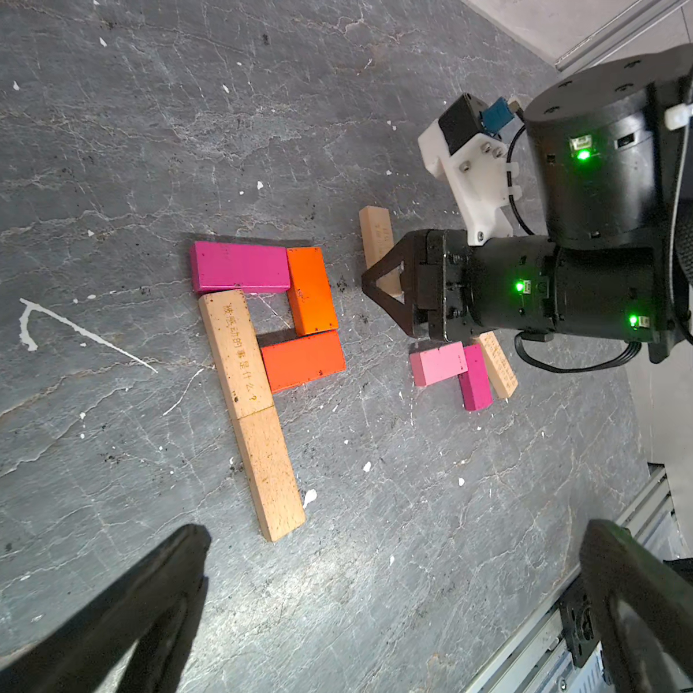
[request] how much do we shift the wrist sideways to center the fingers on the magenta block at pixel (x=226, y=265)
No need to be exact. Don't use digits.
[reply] left by four inches
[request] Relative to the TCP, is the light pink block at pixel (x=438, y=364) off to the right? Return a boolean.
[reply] true
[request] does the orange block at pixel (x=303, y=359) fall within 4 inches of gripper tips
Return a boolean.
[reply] false
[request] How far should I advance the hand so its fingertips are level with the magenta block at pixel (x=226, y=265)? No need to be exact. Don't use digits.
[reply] seven inches
